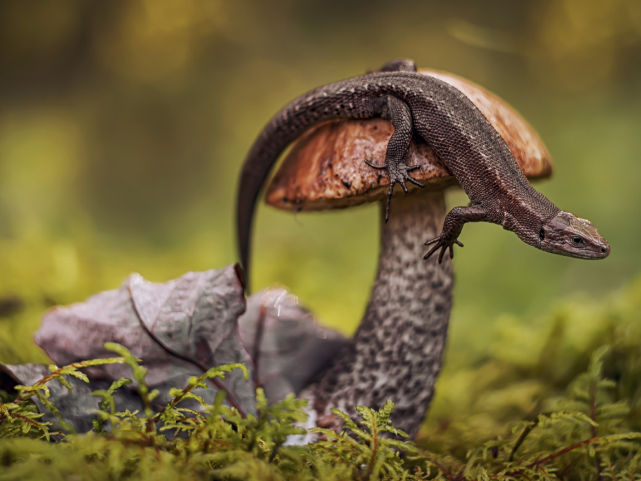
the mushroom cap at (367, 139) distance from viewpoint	8 cm
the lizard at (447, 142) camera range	8 cm
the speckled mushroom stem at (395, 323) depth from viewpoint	9 cm
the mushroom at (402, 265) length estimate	7 cm
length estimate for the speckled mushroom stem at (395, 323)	5 cm
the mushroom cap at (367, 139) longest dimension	5 cm
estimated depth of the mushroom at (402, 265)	9 cm
